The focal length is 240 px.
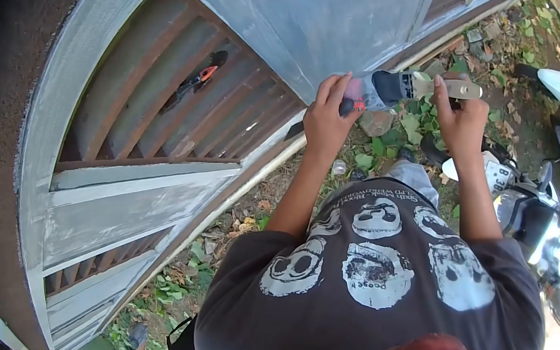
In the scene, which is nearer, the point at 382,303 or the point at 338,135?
the point at 382,303

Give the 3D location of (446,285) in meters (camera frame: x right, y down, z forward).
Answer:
(0.172, 0.121, 0.194)

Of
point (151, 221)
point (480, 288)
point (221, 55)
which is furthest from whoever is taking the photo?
point (151, 221)

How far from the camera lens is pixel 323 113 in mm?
400

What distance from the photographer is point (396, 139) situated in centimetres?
134.6

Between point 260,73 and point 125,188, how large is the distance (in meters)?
0.405

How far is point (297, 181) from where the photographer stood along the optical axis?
45.8 cm

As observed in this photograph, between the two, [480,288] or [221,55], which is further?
[221,55]

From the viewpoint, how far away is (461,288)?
0.184m

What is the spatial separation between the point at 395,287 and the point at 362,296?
0.128 feet

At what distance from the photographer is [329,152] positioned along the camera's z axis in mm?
420

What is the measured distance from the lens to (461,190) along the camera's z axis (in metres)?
0.299

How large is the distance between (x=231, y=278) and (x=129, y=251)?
93.9 cm

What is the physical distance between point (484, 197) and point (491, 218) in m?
0.055

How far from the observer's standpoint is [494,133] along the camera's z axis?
1.145 m

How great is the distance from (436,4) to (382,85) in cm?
70.2

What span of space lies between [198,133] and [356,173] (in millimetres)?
1105

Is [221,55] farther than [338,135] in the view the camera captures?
Yes

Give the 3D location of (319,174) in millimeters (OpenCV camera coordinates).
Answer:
(71, -1, 438)

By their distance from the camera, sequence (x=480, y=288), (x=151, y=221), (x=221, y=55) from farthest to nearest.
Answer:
(x=151, y=221), (x=221, y=55), (x=480, y=288)

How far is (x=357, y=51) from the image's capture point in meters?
0.655

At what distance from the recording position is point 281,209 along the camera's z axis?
1.566 feet

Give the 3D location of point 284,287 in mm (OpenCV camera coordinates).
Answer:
(1, 121, 244)
